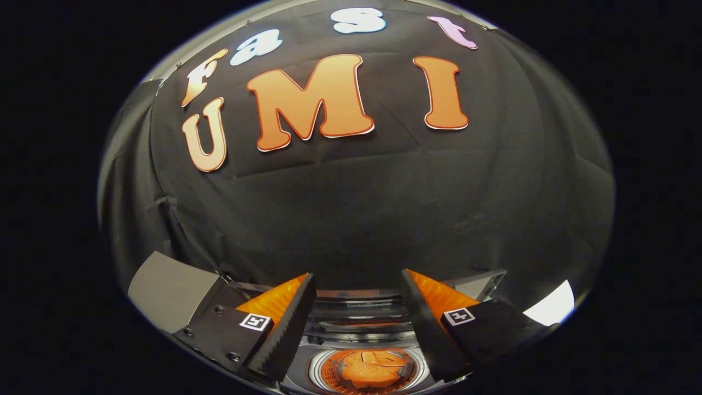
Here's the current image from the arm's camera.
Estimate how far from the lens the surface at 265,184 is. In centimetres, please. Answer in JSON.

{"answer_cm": 54.9}

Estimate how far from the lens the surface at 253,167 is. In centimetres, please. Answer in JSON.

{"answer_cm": 51.9}

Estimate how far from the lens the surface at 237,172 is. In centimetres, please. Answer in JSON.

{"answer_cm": 52.8}

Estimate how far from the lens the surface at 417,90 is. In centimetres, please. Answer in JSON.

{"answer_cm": 40.6}

